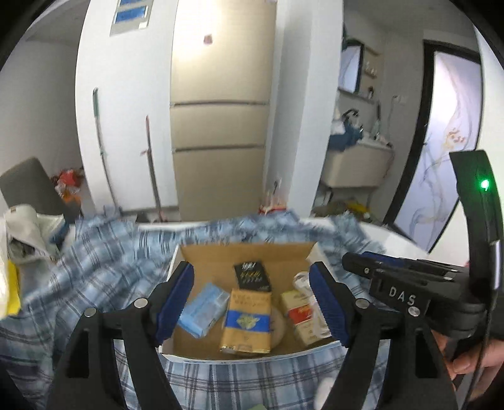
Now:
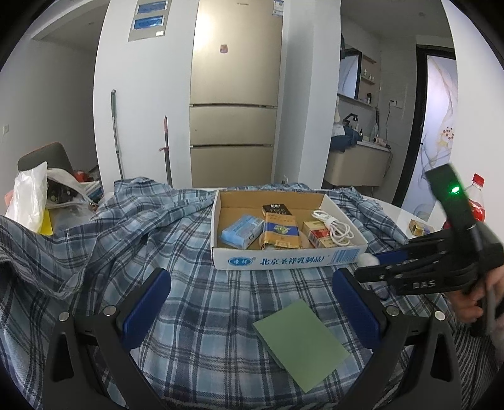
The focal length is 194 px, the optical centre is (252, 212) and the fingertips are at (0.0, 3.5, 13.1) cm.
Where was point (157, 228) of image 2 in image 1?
[113, 297]
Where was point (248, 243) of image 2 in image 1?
[208, 329]
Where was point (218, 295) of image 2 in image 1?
[175, 387]
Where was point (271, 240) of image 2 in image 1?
[231, 343]
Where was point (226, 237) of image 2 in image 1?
[182, 323]
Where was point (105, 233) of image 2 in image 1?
[63, 305]
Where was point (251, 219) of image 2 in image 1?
[214, 294]
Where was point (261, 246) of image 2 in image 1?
[220, 344]
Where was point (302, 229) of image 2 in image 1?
[278, 305]
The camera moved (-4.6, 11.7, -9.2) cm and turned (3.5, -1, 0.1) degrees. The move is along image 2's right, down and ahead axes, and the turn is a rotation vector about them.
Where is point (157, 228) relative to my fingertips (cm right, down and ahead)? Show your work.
In image 1: (113, 297)
Lens distortion: too large to triangulate
Depth ≈ 30.7 cm
Right of the camera ≈ -16.3 cm
Down from the camera ≈ 2.7 cm
From the fingertips = (right, down, depth) - fingertips = (-16.3, 2.7, 30.7) - (0.0, 3.5, 13.1) = (-16.3, -0.8, 17.6) cm
If I closed now, would that point be between the fingertips? no
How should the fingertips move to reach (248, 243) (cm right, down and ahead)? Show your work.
In image 1: (208, 329)
Lens distortion: too large to triangulate
Depth ≈ 29.7 cm
Right of the camera = (x - centre x) · depth / focal length = (248 - 252) · 29.7 / 194 = -0.6 cm
Down from the camera = (y - centre y) · depth / focal length = (243 - 212) · 29.7 / 194 = 4.7 cm
From the fingertips = (right, down, depth) - fingertips = (-0.6, 4.7, 29.7) - (0.0, 3.5, 13.1) = (-0.6, 1.2, 16.6) cm
If I closed now, would that point be between the fingertips? no
